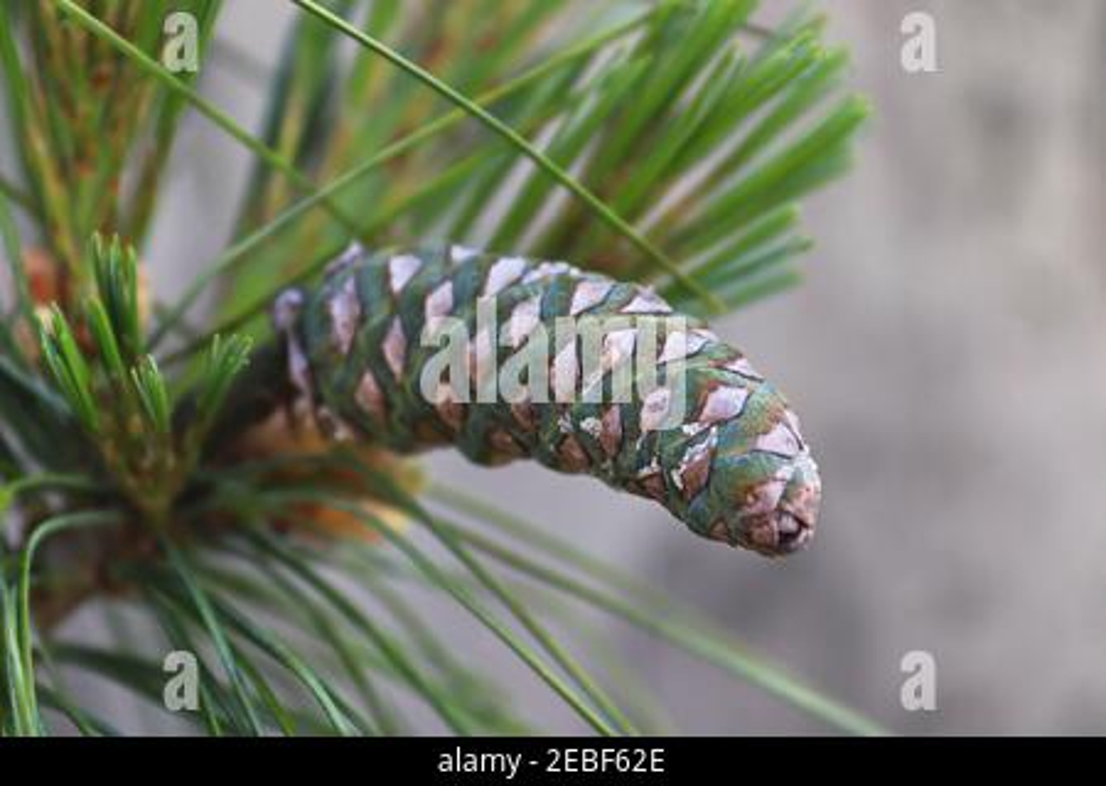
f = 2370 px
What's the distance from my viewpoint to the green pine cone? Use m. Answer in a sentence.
From where the picture was taken, the green pine cone is about 0.352 m away.
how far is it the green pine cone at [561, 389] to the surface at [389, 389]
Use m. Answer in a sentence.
The direct distance between the green pine cone at [561, 389] and the surface at [389, 389] works out to 0.045 m.
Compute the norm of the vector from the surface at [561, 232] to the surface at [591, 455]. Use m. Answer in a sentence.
The distance of the surface at [561, 232] from the surface at [591, 455] is about 0.093 m.
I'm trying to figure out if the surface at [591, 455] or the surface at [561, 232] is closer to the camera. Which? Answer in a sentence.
For the surface at [591, 455] versus the surface at [561, 232], closer to the camera is the surface at [591, 455].
